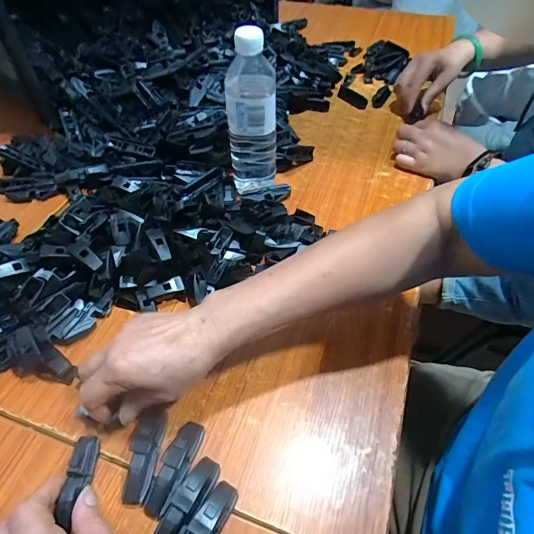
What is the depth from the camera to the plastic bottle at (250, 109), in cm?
50.8
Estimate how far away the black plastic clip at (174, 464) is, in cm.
33.1
